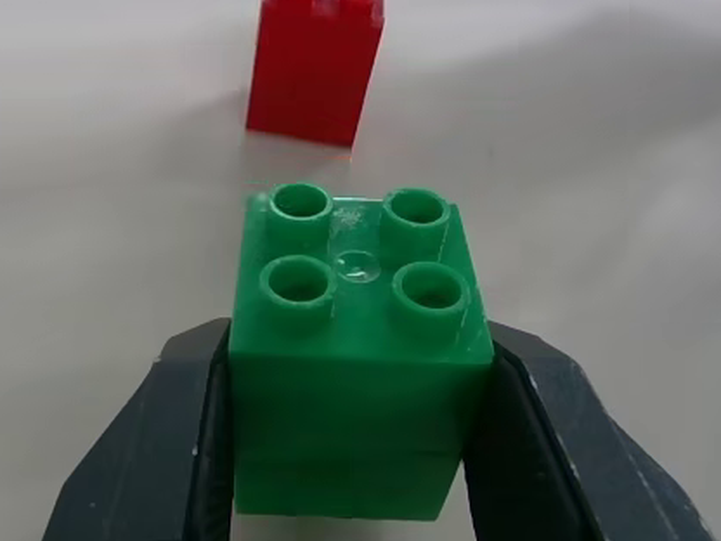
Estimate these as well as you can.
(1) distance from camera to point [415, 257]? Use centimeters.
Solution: Approximately 9.6 centimeters
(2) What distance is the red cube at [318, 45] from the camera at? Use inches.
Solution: Approximately 7.2 inches
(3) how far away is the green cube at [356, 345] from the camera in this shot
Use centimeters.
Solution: Approximately 8.2 centimeters
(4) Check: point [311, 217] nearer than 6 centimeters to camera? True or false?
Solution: False
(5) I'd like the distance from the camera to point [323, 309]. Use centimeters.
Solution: Approximately 8.1 centimeters
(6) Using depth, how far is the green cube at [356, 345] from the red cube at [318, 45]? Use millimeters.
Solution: Approximately 122 millimeters
